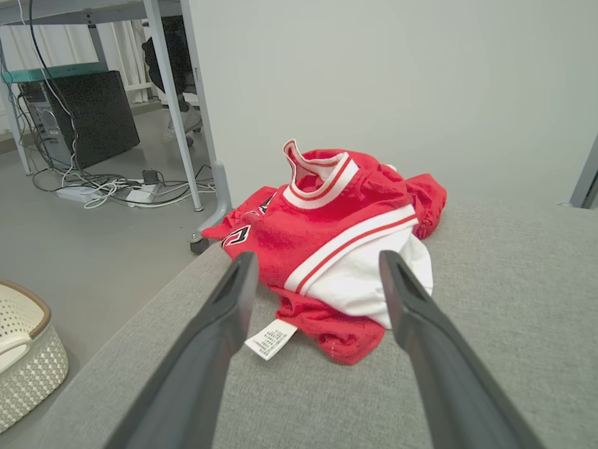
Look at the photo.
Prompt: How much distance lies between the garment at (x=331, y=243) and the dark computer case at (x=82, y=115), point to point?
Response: 2.062 m.

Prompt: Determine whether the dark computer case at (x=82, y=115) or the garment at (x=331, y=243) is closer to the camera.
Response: The garment.

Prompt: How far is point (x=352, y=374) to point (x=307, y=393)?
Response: 0.031 m.

